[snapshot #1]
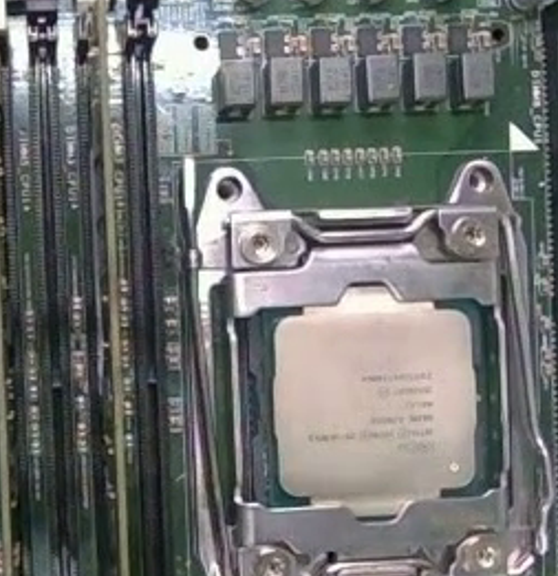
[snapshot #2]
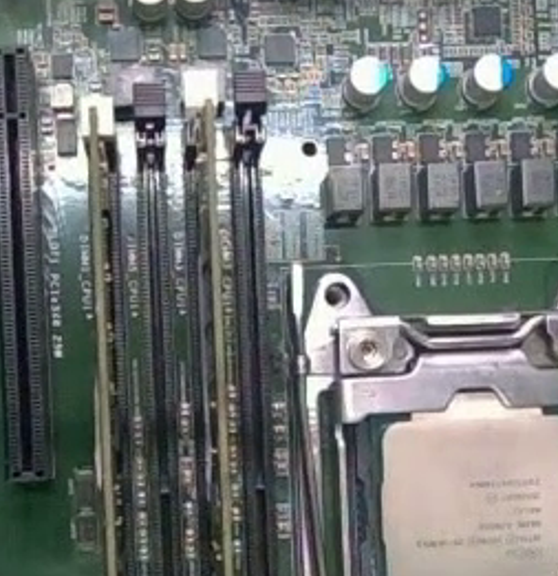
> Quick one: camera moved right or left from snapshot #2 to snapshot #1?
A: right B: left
A
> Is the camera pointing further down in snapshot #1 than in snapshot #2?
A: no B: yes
B
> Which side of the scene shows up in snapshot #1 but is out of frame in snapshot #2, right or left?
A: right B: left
A
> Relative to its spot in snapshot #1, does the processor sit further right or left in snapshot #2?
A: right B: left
A
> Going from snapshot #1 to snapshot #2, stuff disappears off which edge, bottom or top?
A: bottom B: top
A
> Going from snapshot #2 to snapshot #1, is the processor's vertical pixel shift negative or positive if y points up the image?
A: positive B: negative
A
